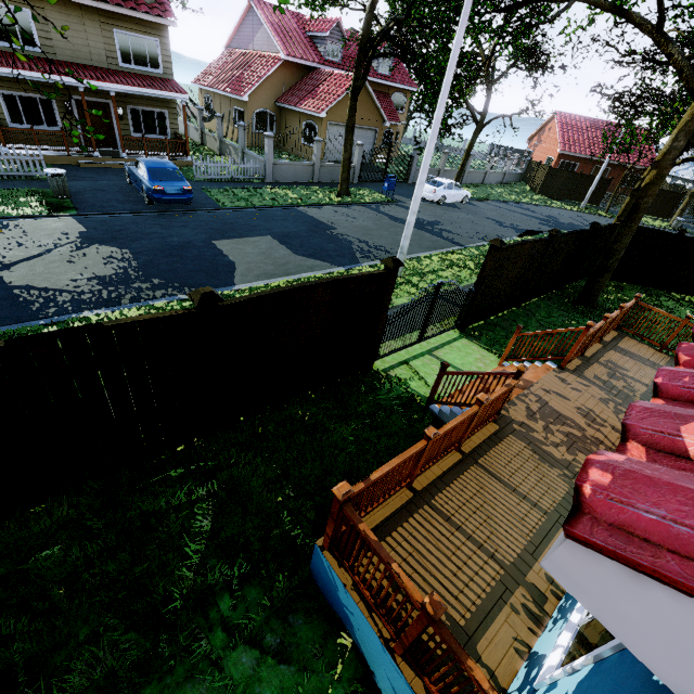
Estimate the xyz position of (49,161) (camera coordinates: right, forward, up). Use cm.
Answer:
(-1373, 1600, 857)

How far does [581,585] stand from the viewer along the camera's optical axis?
118cm

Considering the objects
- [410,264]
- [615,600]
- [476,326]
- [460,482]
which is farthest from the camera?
[410,264]

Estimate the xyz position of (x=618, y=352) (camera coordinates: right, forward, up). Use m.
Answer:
(6.63, 8.47, -0.15)

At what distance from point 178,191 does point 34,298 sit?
7768 mm

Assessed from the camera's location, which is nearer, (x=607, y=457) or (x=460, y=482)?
(x=607, y=457)

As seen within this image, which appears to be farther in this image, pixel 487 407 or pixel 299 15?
pixel 299 15

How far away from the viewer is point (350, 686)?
3.48 metres

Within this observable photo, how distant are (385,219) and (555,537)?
16831mm

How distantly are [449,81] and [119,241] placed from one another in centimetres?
1087

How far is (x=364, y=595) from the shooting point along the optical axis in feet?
11.0

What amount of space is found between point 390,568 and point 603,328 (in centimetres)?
789

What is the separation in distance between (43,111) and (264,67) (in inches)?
649

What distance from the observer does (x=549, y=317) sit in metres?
11.4

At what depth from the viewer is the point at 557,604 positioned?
3697 mm

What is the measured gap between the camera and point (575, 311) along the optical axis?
476 inches

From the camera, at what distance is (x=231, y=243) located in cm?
1258

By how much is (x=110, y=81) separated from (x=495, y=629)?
75.2 feet

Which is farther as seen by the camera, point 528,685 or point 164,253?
point 164,253

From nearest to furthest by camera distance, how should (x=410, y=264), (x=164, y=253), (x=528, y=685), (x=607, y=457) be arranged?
(x=607, y=457)
(x=528, y=685)
(x=164, y=253)
(x=410, y=264)

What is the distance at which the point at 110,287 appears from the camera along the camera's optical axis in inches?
355

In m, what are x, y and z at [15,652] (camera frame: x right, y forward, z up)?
(-3.17, 3.32, -2.92)

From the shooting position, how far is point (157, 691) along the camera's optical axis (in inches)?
128
